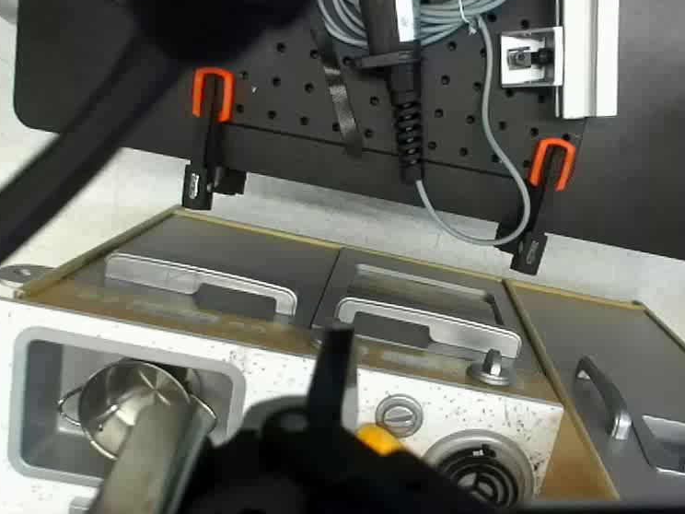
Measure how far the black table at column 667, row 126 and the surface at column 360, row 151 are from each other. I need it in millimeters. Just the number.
229
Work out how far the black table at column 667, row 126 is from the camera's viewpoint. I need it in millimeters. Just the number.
475
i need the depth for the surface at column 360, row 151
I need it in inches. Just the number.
20.1
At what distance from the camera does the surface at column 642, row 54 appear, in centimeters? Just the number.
46.6
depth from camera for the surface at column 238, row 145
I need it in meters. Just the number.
0.535
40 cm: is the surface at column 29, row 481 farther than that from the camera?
Yes.
